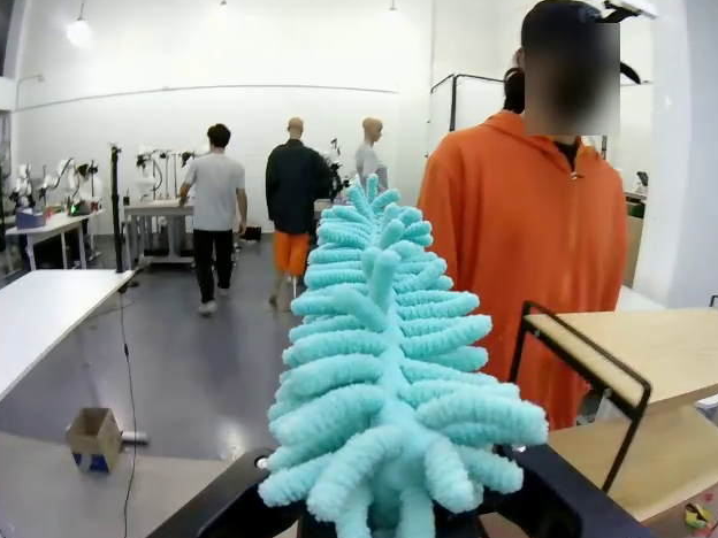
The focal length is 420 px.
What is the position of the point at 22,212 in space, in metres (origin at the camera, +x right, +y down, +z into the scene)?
(-2.587, -0.453, 2.443)

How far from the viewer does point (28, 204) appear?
372.4 centimetres

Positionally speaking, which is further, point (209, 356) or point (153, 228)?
point (153, 228)

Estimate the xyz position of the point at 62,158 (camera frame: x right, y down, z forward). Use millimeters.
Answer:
(-4133, -1573, 4651)

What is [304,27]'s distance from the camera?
4680 millimetres

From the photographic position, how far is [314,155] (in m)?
3.29

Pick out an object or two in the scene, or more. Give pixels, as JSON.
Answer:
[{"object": "teal duster", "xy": [384, 375]}]

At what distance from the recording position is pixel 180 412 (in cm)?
205.3

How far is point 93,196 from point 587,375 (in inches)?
212.92

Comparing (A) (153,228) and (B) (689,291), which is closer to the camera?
(B) (689,291)

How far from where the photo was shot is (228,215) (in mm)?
3365

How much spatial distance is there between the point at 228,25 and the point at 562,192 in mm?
5283

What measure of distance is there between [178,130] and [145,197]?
3.526 ft

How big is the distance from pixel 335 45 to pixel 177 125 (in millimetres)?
2266

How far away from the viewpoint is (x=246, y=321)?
3261mm

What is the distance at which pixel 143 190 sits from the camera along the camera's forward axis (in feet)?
14.15

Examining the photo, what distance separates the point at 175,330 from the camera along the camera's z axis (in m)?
2.99

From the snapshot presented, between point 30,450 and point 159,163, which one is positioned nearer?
point 30,450
